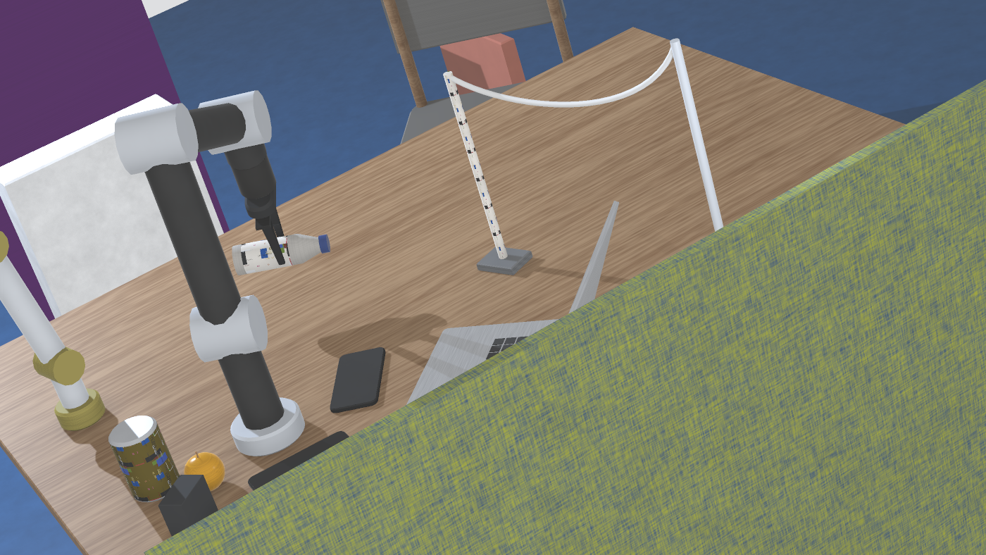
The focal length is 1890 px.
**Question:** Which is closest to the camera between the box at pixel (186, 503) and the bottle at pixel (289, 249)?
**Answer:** box

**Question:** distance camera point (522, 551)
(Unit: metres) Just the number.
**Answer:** 2.31

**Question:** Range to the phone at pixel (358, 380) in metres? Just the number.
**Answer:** 2.90

